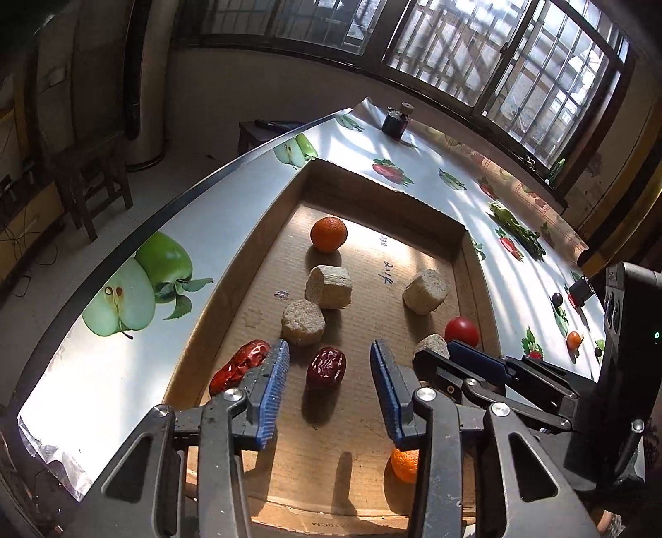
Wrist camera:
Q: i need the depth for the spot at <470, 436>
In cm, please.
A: about 6.2 cm
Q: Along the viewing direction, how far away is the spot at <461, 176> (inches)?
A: about 21.4 in
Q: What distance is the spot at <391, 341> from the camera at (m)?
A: about 0.182 m
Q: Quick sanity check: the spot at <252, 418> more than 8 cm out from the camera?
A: nope
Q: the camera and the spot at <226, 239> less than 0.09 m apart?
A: nope
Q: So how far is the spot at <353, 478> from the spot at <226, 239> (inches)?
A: about 7.6 in
